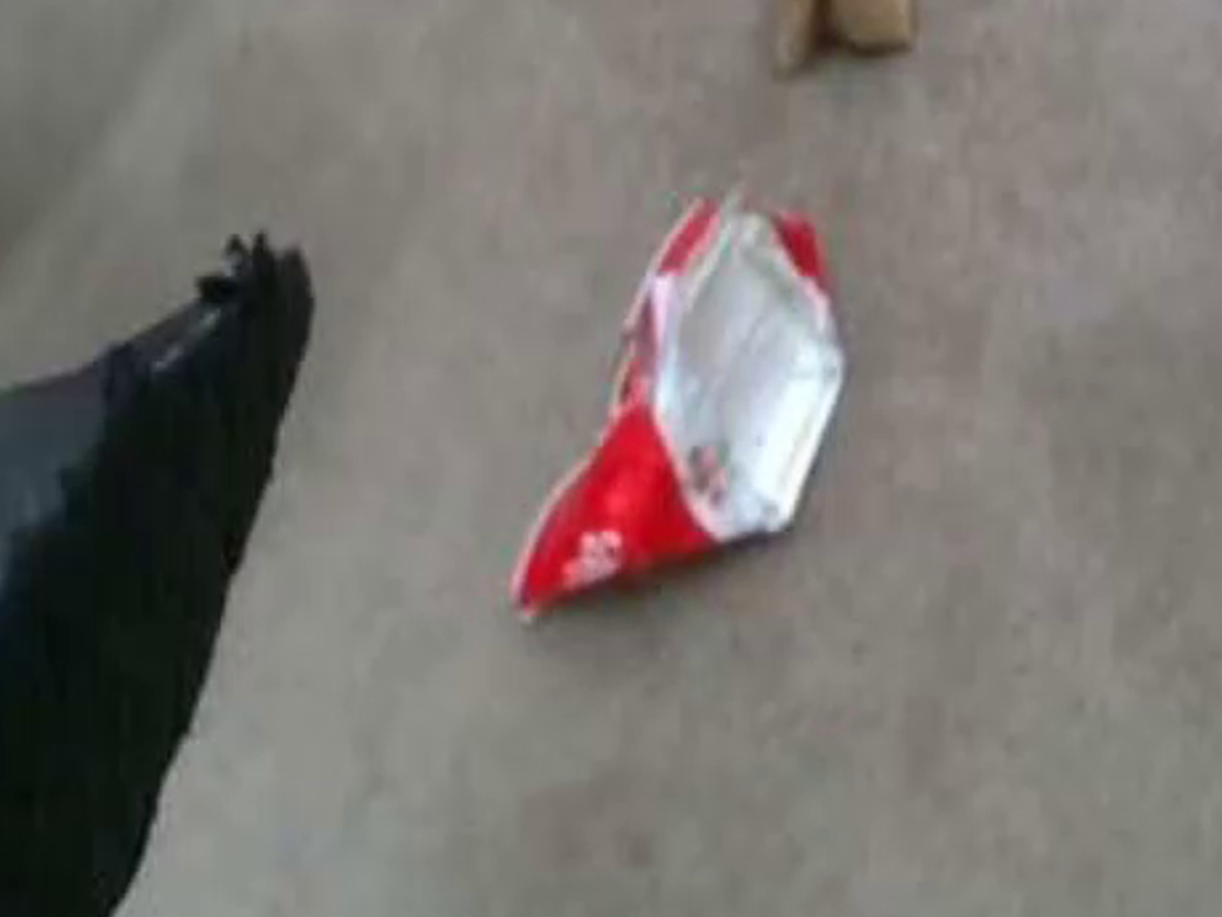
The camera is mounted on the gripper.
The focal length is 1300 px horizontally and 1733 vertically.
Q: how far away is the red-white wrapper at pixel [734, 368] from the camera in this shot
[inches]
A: 19.2 inches from the camera.
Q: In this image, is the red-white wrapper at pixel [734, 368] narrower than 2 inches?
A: No
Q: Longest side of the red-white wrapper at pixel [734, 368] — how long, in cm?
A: I'd say 14.2 centimeters.
